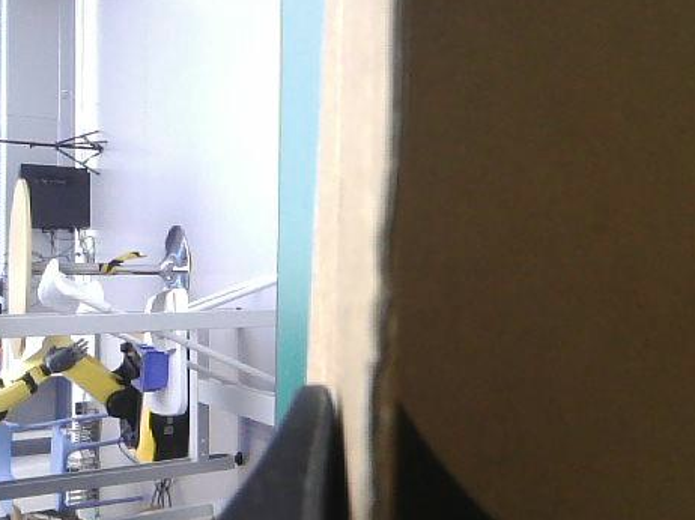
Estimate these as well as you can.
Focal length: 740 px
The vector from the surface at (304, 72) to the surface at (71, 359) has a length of 2.85 meters.
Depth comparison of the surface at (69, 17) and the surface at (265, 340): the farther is the surface at (69, 17).
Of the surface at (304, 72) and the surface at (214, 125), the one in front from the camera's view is the surface at (304, 72).
